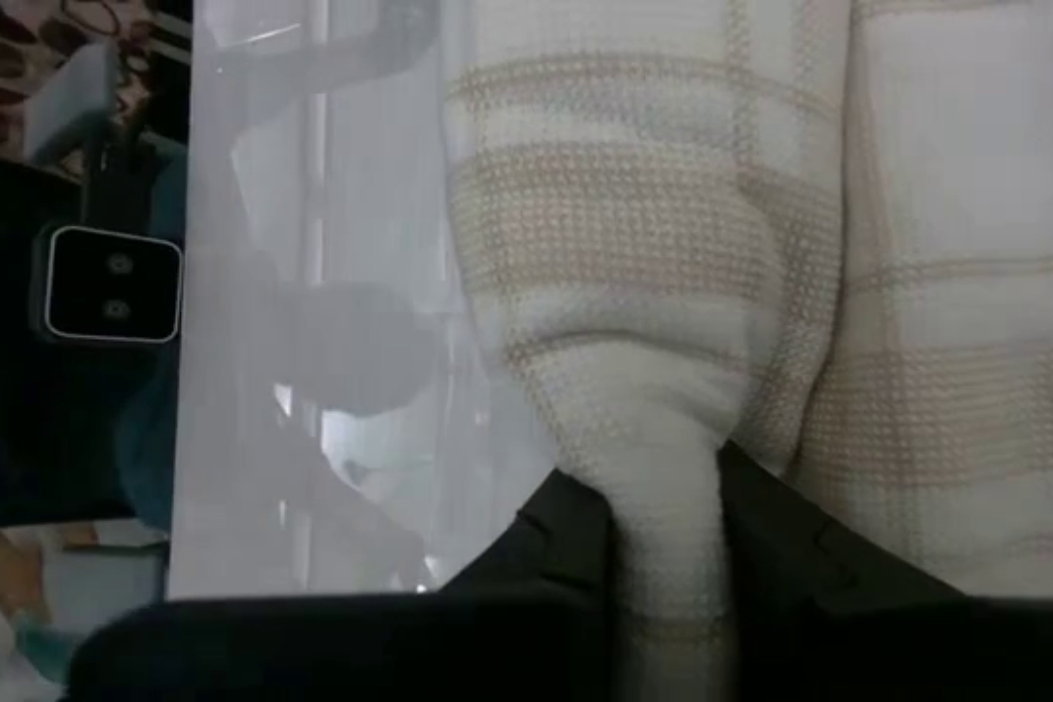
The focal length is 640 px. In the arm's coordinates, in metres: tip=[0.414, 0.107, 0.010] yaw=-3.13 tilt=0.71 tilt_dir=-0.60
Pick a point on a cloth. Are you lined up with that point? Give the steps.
Cloth: pixel (972, 387)
Going straight down, the gripper lands at: (687, 457)
Error right in the image ~ 0.044 m
Error up in the image ~ 0.013 m
Image right, in the arm's axes = (cos(yaw), sin(yaw)) = (cos(-3.13), sin(-3.13)) = (-1.000, -0.012)
Image up, in the arm's axes = (-sin(yaw), cos(yaw)) = (0.012, -1.000)
Move = error right * image right + error up * image up = 0.044 * (-1.000, -0.012) + 0.013 * (0.012, -1.000) = (-0.044, -0.014) m
Goal = tip + move = (0.414, 0.107) + (-0.044, -0.014) = (0.370, 0.093) m
Distance to move = sqrt((-0.044)**2 + (-0.014)**2) = 0.046 m
Lined up (within 0.02 m)? 0.046 >= 0.02, so no
